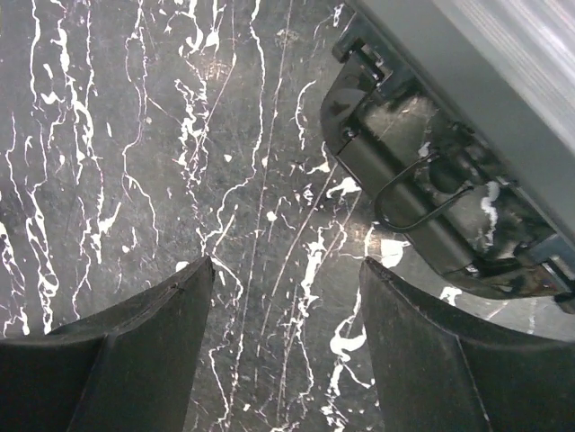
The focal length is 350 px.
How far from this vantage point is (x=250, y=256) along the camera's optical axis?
0.822 ft

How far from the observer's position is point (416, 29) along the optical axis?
0.337ft

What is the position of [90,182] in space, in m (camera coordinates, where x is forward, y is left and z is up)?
(0.285, 0.161, 0.030)

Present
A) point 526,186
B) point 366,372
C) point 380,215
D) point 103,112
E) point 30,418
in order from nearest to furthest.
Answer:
point 30,418
point 526,186
point 380,215
point 366,372
point 103,112

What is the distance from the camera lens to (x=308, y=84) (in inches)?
8.16

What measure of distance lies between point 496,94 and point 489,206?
0.357 feet

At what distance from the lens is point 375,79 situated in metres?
0.152

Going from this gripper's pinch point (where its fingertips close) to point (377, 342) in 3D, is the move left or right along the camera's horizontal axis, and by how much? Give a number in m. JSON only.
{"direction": "right", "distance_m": 0.032}

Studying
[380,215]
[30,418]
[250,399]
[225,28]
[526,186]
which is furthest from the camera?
[250,399]

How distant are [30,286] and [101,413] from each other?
0.359 metres

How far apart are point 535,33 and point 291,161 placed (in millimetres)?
148

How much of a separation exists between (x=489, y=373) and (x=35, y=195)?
1.200 ft

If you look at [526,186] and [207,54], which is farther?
[207,54]

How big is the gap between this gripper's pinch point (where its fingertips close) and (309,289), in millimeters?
98

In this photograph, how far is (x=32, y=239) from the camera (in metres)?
0.327

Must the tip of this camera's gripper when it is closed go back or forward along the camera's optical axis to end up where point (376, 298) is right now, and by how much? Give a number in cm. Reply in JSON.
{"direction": "back", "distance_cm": 2.9}

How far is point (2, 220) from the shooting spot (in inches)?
13.22

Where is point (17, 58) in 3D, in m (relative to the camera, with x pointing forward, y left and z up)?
(0.278, 0.215, 0.128)

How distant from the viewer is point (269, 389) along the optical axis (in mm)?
276

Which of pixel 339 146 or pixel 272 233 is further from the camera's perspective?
pixel 272 233

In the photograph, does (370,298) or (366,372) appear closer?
(370,298)

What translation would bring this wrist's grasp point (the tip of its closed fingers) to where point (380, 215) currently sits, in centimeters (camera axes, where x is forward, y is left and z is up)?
(3.9, -5.1, 2.2)

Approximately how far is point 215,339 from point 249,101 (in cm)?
18.4

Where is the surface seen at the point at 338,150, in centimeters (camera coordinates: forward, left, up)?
(19.5, -2.8, 3.8)

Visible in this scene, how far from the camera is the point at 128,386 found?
0.239 feet

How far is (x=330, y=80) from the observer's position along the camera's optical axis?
0.665ft

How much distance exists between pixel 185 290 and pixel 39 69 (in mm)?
268
